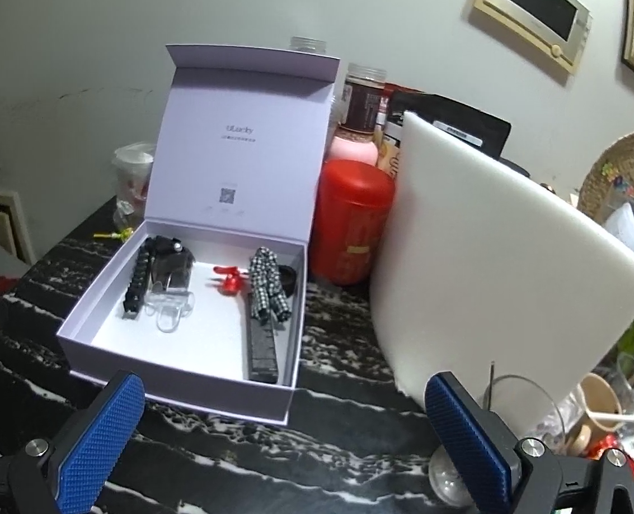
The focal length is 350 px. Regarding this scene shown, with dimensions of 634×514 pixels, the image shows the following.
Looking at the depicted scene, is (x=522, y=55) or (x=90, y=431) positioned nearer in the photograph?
(x=90, y=431)

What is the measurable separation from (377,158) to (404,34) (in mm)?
235

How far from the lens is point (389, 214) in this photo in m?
0.43

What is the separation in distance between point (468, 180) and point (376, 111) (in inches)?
10.26

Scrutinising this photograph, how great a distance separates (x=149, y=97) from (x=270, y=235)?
408 mm

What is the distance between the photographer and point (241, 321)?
1.252 ft

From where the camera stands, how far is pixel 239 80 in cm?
41.4

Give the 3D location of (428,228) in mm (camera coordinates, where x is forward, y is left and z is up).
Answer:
(322, -108, 28)

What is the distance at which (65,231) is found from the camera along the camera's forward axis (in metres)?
0.74

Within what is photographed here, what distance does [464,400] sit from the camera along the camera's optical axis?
3.57 inches

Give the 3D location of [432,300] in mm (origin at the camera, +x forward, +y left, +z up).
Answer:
(317, -112, -41)

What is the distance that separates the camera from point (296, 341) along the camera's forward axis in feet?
1.02

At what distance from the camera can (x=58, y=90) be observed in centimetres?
54.3

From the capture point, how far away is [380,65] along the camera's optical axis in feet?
1.69

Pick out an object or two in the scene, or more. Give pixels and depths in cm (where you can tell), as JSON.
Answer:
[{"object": "pale lilac gift box", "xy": [181, 396], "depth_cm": 27.3}, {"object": "dark grey clip", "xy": [171, 262], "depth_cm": 38.9}, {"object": "long black bar", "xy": [263, 355], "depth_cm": 32.5}, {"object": "black-and-white checked bow", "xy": [267, 284], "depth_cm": 38.5}, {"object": "red canister", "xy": [352, 219], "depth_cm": 41.7}, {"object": "clear plastic clip", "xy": [169, 312]}]

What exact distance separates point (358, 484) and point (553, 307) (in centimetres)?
21.5

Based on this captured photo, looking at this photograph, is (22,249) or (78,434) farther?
(22,249)

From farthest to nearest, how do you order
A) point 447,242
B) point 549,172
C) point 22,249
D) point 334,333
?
1. point 22,249
2. point 549,172
3. point 334,333
4. point 447,242
